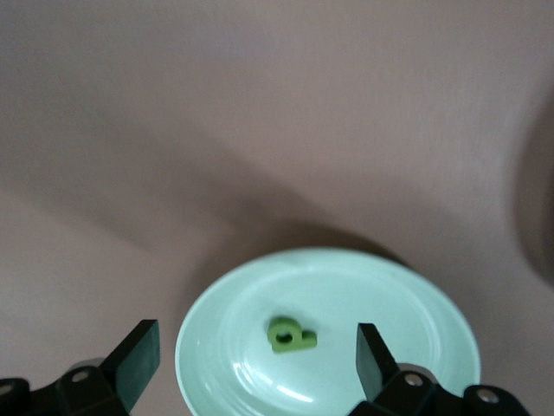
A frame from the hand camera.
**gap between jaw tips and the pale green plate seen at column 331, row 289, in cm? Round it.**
7 cm

